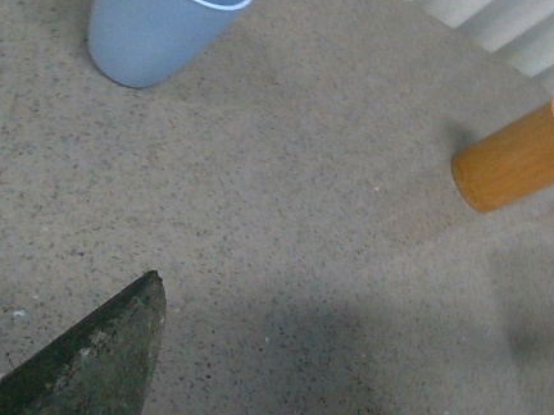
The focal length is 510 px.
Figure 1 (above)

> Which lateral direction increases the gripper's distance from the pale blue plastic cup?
Right.
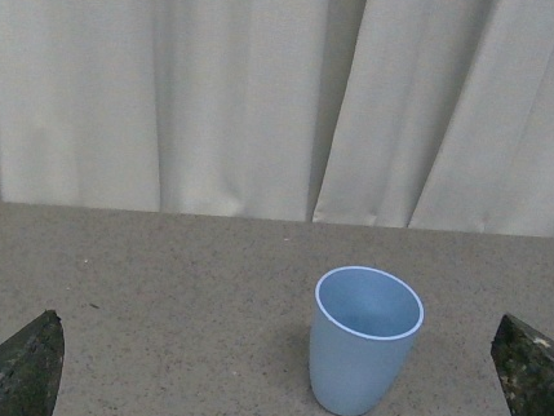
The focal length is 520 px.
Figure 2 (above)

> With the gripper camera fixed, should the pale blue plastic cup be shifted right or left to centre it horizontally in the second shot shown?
Left.
